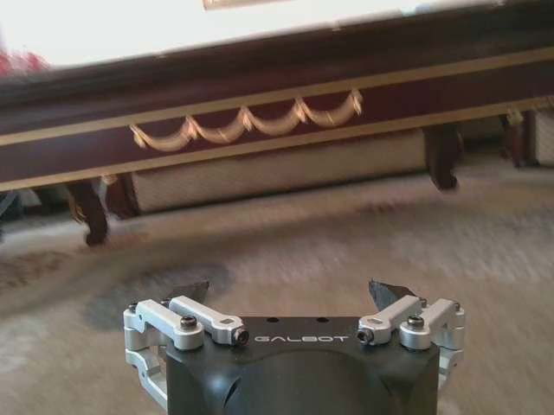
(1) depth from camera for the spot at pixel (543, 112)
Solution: Around 1418 mm
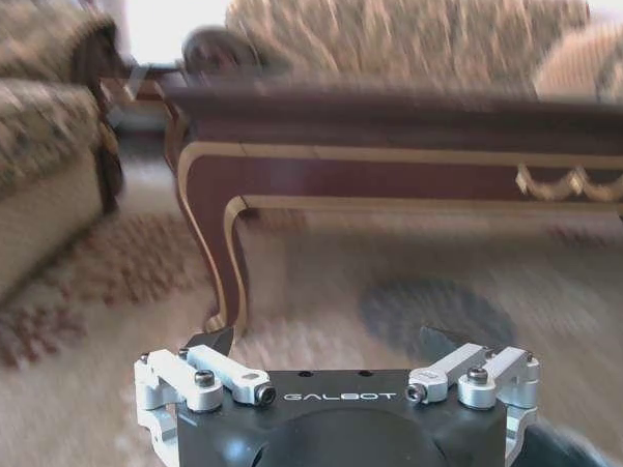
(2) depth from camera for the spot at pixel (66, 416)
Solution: Around 675 mm
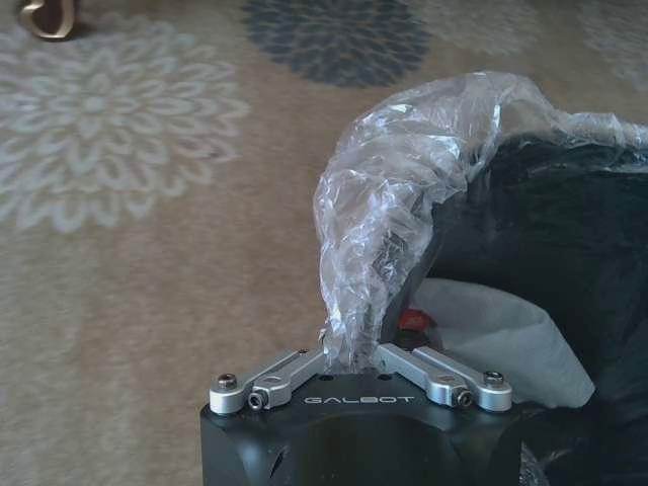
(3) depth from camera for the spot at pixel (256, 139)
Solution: Around 619 mm
